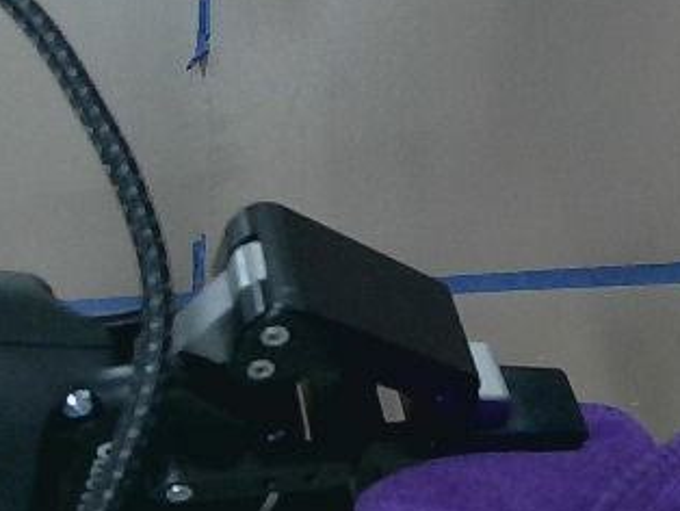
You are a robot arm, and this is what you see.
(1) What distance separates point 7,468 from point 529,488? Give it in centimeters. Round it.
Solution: 9
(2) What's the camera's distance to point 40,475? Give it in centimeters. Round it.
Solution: 18
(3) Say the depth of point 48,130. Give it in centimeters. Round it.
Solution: 77
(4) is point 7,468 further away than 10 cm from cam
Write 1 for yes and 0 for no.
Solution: 1
